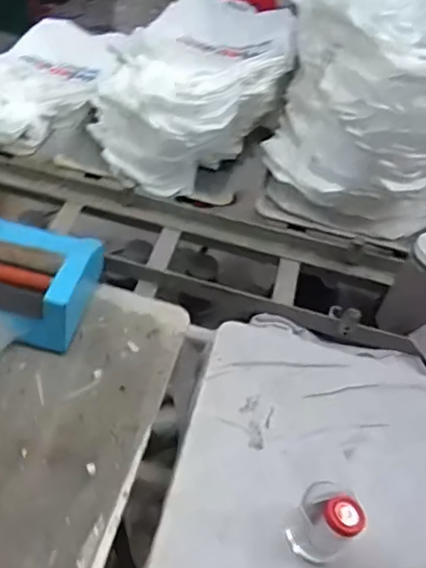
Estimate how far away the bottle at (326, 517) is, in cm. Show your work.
Opposite edges: (291, 550), (353, 495)
True size ≈ 10.1 cm
Apparent size = sqrt((353 - 291)^2 + (550 - 495)^2) = 83 px
Focal length ≈ 580 px
Distance from the camera = focal length * true size / apparent size = 580 * 10.1 / 83 = 70.6 cm
